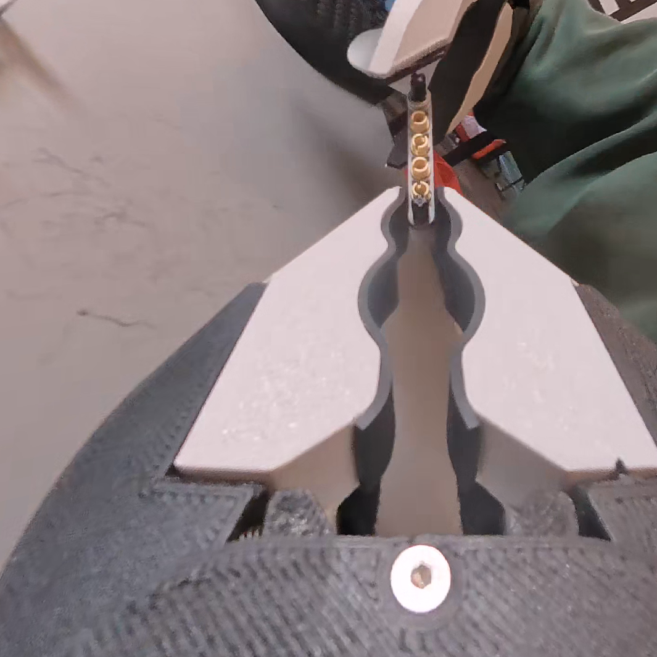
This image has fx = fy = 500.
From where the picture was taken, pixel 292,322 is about 9.1 cm away.
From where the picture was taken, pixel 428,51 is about 13.0 cm away.
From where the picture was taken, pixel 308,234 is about 23.4 cm away.
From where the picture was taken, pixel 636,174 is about 30.8 cm away.
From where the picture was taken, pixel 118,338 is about 14.3 cm away.
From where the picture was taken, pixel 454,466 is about 24.8 cm away.
